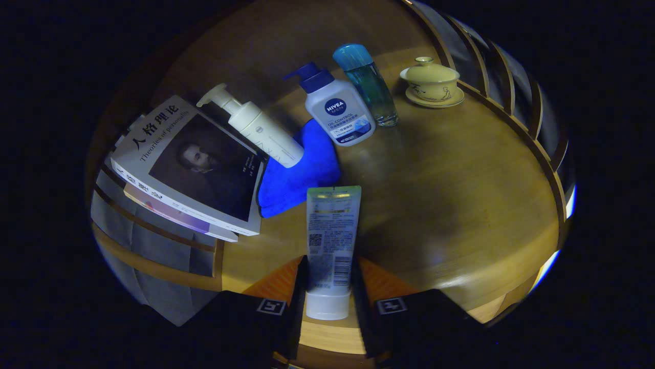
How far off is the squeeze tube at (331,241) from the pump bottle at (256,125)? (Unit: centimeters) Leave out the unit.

17.2

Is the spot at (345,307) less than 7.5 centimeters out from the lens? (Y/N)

N

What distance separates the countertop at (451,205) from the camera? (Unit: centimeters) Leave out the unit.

12.8

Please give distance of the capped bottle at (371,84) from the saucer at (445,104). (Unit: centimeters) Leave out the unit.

10.7

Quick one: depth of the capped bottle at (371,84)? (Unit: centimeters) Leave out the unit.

14.1

